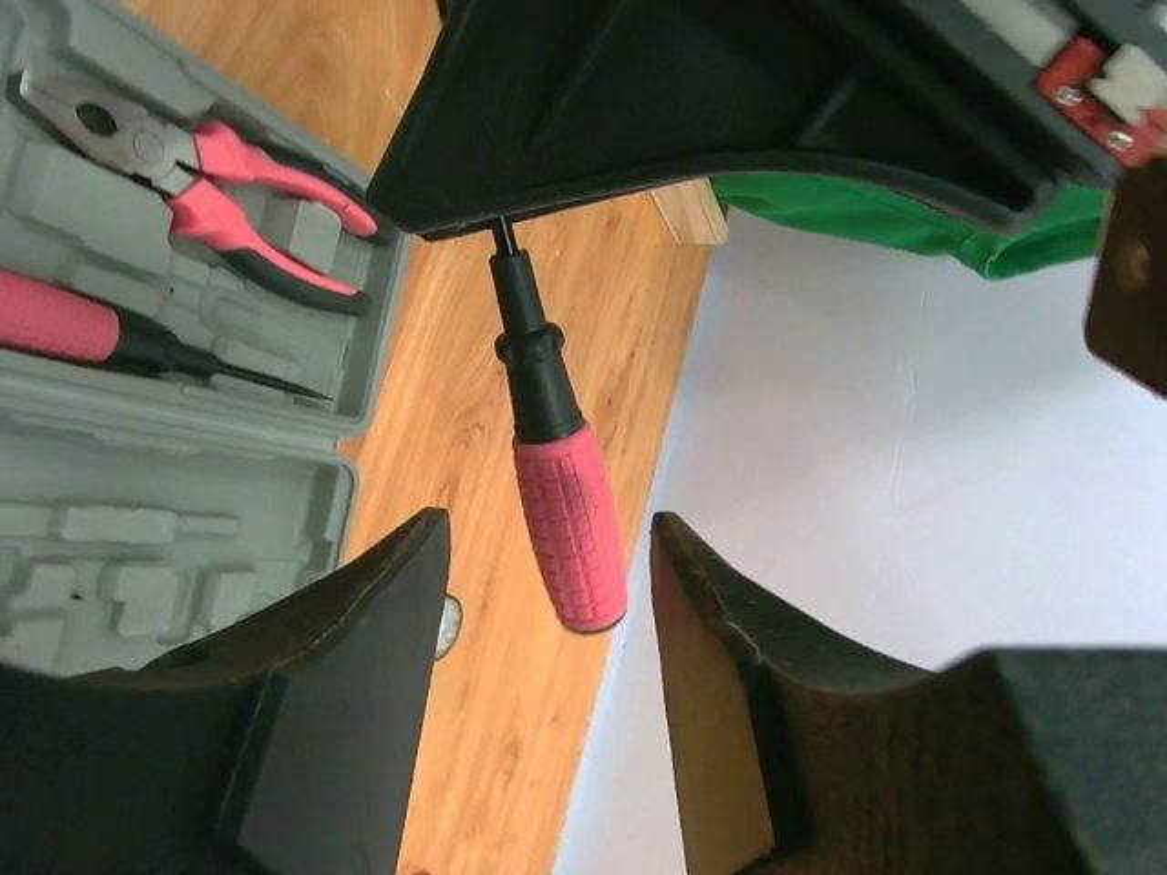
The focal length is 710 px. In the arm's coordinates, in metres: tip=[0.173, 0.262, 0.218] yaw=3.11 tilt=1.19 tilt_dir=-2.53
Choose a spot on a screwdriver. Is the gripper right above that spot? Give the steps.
Screwdriver: at (46, 319)
Where the gripper would land: (56, 423)
Offset right in the picture: about 0.001 m
Offset up in the picture: about 0.033 m
Picture right, in the arm's axes = (cos(yaw), sin(yaw)) = (cos(3.11), sin(3.11)) = (-1.000, 0.032)
Picture up, in the arm's axes = (-sin(yaw), cos(yaw)) = (-0.032, -1.000)
Move = offset right * picture right + offset up * picture up = 0.001 * (-1.000, 0.032) + 0.033 * (-0.032, -1.000) = (-0.002, -0.033) m
New position = tip + move = (0.173, 0.262) + (-0.002, -0.033) = (0.171, 0.229) m
Distance to move = sqrt((-0.002)^2 + (-0.033)^2) = 0.033 m
Lined up (within 0.02 m)? 0.033 >= 0.02, so no
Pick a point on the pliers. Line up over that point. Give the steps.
Pliers: at (115, 132)
Where the gripper would land: (56, 423)
Offset right in the picture: about 0.035 m
Offset up in the picture: about 0.092 m
Picture right, in the arm's axes = (cos(yaw), sin(yaw)) = (cos(3.11), sin(3.11)) = (-1.000, 0.032)
Picture up, in the arm's axes = (-sin(yaw), cos(yaw)) = (-0.032, -1.000)
Move = offset right * picture right + offset up * picture up = 0.035 * (-1.000, 0.032) + 0.092 * (-0.032, -1.000) = (-0.038, -0.091) m
New position = tip + move = (0.173, 0.262) + (-0.038, -0.091) = (0.135, 0.171) m
Distance to move = sqrt((-0.038)^2 + (-0.091)^2) = 0.099 m
Lined up before the move (within 0.02 m)? 0.099 >= 0.02, so no
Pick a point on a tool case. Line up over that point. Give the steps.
Tool case: at (168, 505)
Where the gripper would land: (56, 423)
Offset right in the picture: about 0.040 m
Offset up in the picture: about -0.046 m
Picture right, in the arm's axes = (cos(yaw), sin(yaw)) = (cos(3.11), sin(3.11)) = (-1.000, 0.032)
Picture up, in the arm's axes = (-sin(yaw), cos(yaw)) = (-0.032, -1.000)
Move = offset right * picture right + offset up * picture up = 0.040 * (-1.000, 0.032) + (-0.046) * (-0.032, -1.000) = (-0.039, 0.047) m
New position = tip + move = (0.173, 0.262) + (-0.039, 0.047) = (0.134, 0.309) m
Distance to move = sqrt((-0.039)^2 + 0.047^2) = 0.061 m
Lined up before the move (within 0.02 m)? 0.061 >= 0.02, so no
